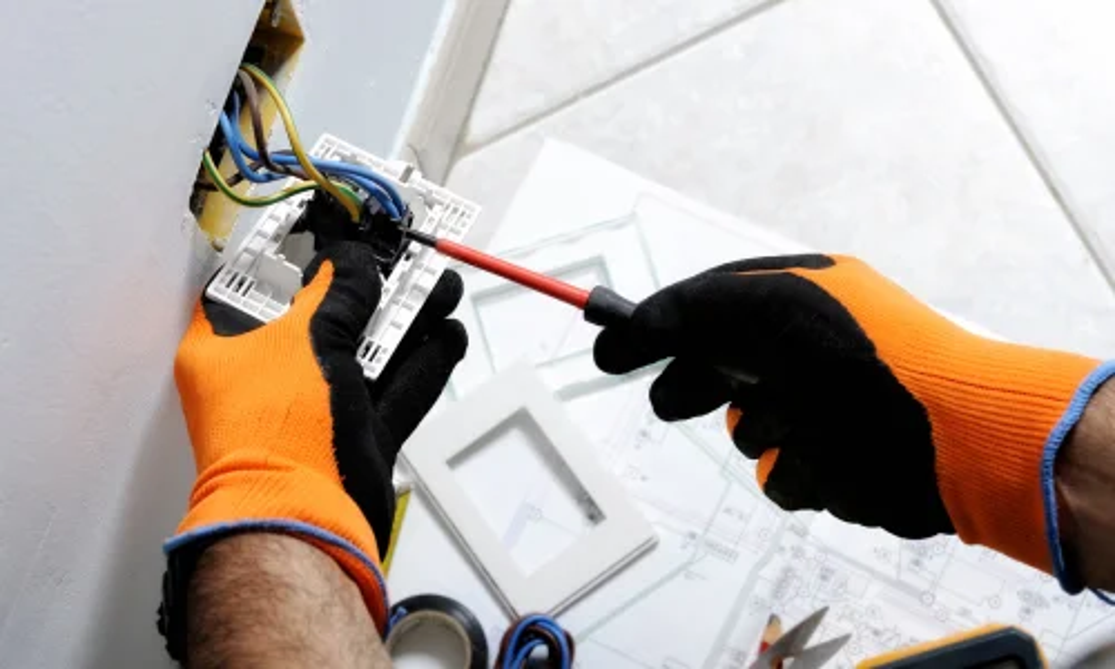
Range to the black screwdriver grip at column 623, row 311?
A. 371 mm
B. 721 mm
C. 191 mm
B
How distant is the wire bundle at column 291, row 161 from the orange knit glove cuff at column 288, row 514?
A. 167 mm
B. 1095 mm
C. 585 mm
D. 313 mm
A
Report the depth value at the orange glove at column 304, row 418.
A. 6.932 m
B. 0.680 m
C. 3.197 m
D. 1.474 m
B
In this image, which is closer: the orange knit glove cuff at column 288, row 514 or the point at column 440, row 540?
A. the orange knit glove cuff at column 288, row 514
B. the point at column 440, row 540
A
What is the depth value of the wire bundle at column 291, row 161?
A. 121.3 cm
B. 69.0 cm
B
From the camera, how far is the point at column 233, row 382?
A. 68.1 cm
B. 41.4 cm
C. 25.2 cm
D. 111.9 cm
A
